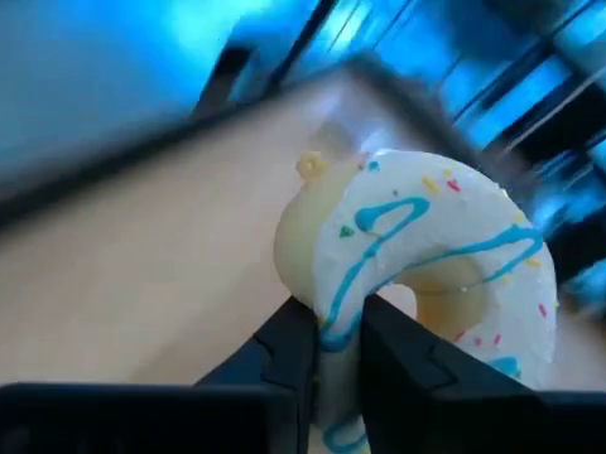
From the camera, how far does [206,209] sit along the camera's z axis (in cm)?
28.7

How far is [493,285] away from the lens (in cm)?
10.5

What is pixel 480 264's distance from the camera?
0.337 feet

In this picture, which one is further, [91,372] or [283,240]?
[91,372]

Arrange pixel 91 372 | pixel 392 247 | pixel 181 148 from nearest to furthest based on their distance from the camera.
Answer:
pixel 392 247
pixel 91 372
pixel 181 148

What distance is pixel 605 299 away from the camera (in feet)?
1.734

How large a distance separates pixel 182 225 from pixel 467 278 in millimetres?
204

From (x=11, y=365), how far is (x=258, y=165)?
0.220 meters

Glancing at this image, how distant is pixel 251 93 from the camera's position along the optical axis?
37.7cm

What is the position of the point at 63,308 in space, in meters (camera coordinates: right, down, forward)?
(-0.123, 0.042, 0.202)

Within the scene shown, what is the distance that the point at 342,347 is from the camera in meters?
0.084

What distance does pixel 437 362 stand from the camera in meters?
0.065

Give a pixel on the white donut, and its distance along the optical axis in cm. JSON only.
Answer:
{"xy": [432, 259], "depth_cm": 9.9}

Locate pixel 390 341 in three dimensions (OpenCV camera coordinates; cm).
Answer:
(1.5, 2.0, 7.1)

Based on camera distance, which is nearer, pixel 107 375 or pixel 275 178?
pixel 107 375

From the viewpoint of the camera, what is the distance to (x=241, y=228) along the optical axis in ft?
0.970

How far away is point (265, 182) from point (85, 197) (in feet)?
0.458
